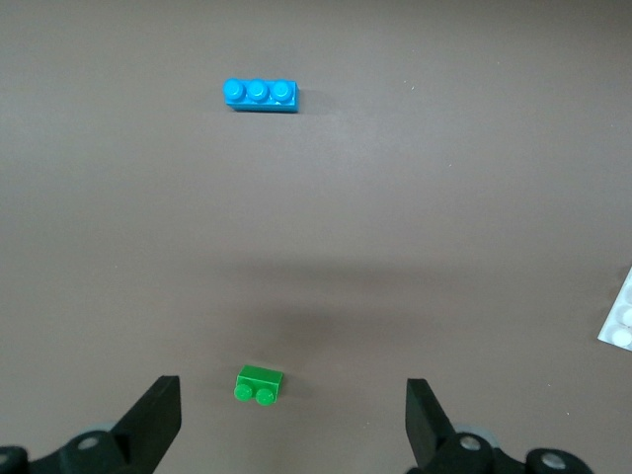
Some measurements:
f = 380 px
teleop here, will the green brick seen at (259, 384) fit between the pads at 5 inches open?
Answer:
Yes
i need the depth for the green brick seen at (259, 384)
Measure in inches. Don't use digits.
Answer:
Twenty-two inches
